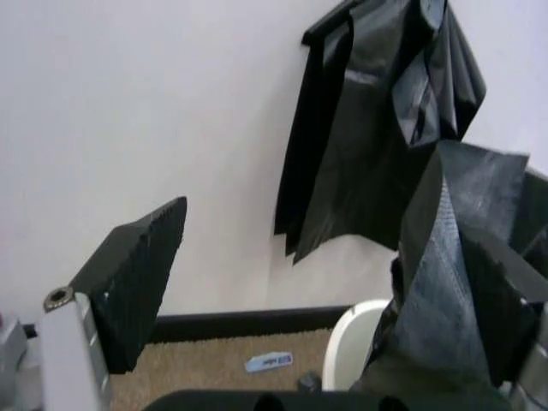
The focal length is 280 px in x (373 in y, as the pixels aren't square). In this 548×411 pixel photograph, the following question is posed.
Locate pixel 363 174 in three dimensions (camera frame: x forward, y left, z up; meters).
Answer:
(0.470, -0.153, 0.042)

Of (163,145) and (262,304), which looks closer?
(163,145)

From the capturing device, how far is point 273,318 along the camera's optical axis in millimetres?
623

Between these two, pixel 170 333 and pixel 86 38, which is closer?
pixel 86 38

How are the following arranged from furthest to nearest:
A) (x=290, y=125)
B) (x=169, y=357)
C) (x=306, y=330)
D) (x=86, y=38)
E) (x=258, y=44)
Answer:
(x=306, y=330) > (x=169, y=357) > (x=290, y=125) > (x=258, y=44) > (x=86, y=38)

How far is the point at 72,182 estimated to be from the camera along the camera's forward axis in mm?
386

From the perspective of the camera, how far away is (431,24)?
391mm

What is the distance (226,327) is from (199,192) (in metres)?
0.25

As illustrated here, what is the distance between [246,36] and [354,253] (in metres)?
0.42

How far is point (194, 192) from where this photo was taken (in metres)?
0.45

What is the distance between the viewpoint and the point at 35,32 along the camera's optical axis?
31.2 centimetres

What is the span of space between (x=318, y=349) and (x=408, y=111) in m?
0.43

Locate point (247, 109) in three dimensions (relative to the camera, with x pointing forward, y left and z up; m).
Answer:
(0.422, 0.038, 0.112)

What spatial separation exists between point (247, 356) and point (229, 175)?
30.3 centimetres

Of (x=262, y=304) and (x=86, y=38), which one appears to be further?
(x=262, y=304)

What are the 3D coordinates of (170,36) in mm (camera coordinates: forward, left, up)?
(353, 131, 164)

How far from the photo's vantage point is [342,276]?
650 millimetres

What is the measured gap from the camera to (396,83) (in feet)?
1.39

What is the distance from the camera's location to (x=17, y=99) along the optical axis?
0.33 m

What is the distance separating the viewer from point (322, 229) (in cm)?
48.7

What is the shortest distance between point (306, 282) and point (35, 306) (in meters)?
0.49

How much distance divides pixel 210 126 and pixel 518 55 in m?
0.60

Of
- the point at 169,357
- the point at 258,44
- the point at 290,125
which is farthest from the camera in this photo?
the point at 169,357
